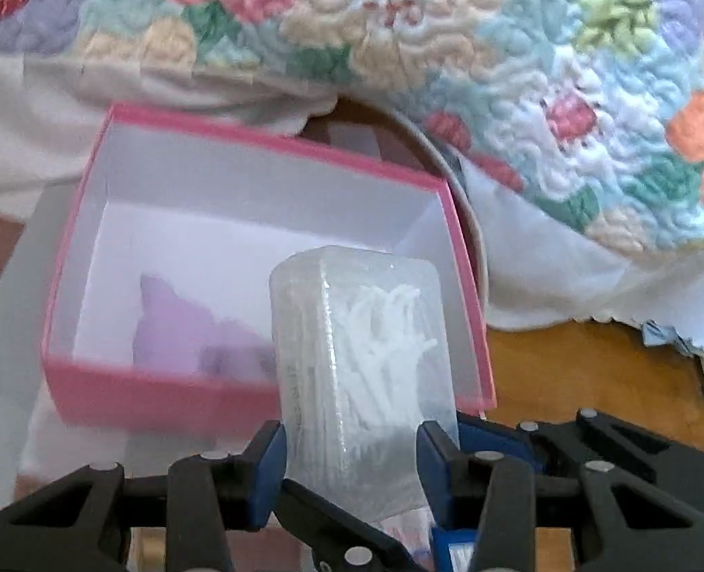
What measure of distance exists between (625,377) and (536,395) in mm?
190

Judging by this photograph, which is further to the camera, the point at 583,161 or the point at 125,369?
the point at 583,161

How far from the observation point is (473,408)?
0.31 meters

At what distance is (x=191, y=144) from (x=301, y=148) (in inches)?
3.25

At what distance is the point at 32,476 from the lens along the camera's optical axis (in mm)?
259

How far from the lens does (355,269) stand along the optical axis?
6.15 inches

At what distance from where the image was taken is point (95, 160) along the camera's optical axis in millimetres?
297

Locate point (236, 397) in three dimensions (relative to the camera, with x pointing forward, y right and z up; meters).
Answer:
(0.265, -0.062, -0.060)

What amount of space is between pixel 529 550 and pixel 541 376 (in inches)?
19.35

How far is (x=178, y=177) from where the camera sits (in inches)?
14.99

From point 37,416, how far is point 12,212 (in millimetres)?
181

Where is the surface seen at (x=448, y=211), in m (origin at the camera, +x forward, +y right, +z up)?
(0.404, 0.078, 0.061)

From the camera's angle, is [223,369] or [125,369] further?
[223,369]

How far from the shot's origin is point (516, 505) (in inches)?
2.99

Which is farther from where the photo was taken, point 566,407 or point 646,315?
point 646,315

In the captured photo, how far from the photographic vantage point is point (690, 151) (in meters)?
0.32

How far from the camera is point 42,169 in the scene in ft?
1.21

